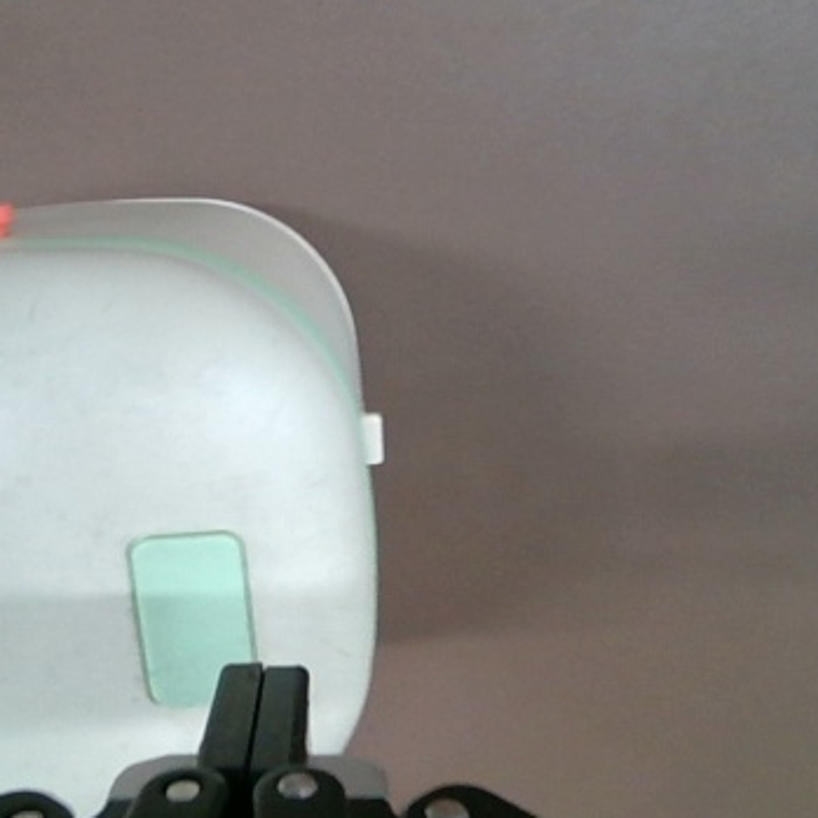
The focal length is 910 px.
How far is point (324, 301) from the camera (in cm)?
27.4
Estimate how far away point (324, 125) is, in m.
0.343
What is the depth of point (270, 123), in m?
0.343
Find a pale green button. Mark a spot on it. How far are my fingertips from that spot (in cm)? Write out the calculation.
Where the fingertips would meet: at (272, 691), depth: about 15.5 cm
Pale green button: at (191, 591), depth: about 20.3 cm
Forward = object depth - fingertip depth = 20.3 - 15.5 = 4.8 cm
Right of the fingertips: about -2.1 cm
Down from the fingertips: about -0.6 cm
Distance = sqrt(forward^2 + right^2 + down^2) = sqrt(4.8^2 + (-2.1)^2 + (-0.6)^2) = 5.3 cm
